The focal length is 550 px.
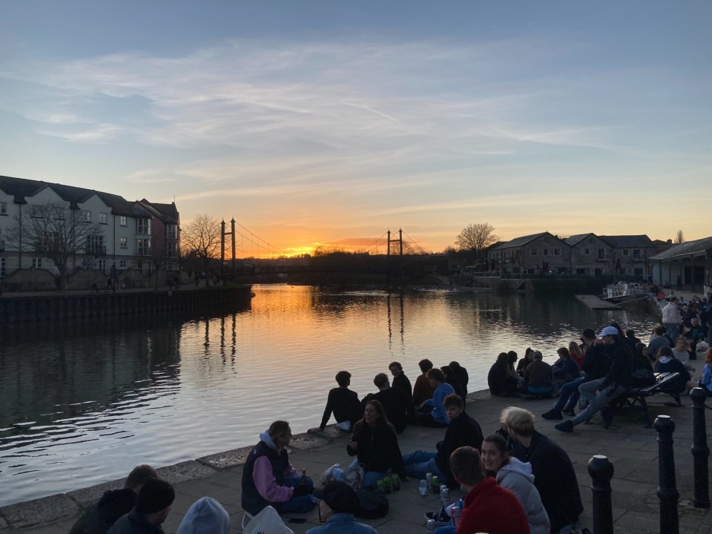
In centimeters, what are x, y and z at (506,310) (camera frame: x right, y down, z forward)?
(1440, 414, 5266)

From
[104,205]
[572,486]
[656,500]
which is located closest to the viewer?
[572,486]

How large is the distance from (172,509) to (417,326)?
112 ft

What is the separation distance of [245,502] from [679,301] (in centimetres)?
3147

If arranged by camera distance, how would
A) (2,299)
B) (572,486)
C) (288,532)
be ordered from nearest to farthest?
(288,532), (572,486), (2,299)

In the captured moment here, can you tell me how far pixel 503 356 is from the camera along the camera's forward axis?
12.7 meters

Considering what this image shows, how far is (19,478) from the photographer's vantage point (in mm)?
11211

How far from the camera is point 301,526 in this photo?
599cm

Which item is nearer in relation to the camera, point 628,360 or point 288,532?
point 288,532

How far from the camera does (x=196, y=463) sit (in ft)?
28.1

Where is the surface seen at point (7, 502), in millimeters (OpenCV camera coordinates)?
(-6318, 4273, 10016)

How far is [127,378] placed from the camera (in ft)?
72.6

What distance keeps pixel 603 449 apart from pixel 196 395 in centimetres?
1411

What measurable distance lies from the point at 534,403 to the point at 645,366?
2.41 meters

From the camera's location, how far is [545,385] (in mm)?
12281

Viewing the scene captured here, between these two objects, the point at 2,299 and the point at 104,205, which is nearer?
the point at 2,299

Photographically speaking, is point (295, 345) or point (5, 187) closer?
point (295, 345)

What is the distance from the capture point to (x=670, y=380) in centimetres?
1002

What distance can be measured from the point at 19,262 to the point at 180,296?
52.2 ft

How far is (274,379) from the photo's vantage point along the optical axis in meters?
21.2

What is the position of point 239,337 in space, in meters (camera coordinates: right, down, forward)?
(-7.54, 4.60, 35.88)

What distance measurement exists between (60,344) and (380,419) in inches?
1216

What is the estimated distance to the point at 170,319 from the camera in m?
48.0
